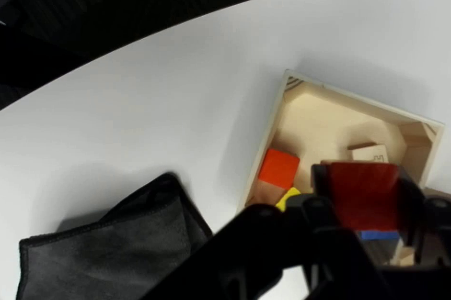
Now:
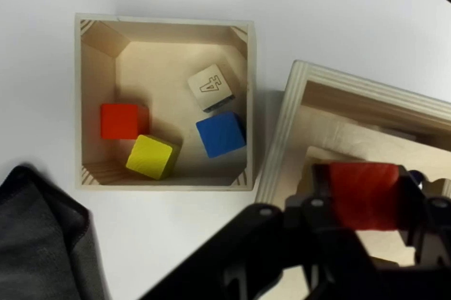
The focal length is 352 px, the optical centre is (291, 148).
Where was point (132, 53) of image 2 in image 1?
[301, 103]
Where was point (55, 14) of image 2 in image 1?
[246, 48]
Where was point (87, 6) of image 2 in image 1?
[277, 49]
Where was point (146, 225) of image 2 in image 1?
hidden
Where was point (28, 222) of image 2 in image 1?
[169, 234]
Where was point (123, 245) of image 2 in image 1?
hidden
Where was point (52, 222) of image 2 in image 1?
[185, 239]
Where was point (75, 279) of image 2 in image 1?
hidden
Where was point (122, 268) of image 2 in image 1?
hidden
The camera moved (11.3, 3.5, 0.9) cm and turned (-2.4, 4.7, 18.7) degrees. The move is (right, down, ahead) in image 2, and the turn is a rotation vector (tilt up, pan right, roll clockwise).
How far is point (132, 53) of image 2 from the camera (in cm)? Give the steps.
Same point in image 1: (301, 103)
Lens distortion: small
Corrected for the turn = (301, 103) rotated by (2.4, -4.7, -18.7) degrees = (255, 92)
Parallax in x = 255 - 132 = 123 px
Pixels from centre = 255 - 291 = -36 px
Depth = (focal length * move right - pixels from centre * move ahead) / parallax = (352 * 11.3 - (-36) * 0.9) / 123 = (3977.6 - (-32.4)) / 123 = 4010 / 123 = 32.6 cm
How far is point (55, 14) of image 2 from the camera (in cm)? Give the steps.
Same point in image 1: (246, 48)
Lens distortion: small
Corrected for the turn = (246, 48) rotated by (2.4, -4.7, -18.7) degrees = (183, 55)
Parallax in x = 183 - 55 = 128 px
Pixels from centre = 183 - 291 = -108 px
Depth = (focal length * move right - pixels from centre * move ahead) / parallax = (352 * 11.3 - (-108) * 0.9) / 128 = (3977.6 - (-97.2)) / 128 = 4074.8 / 128 = 31.8 cm
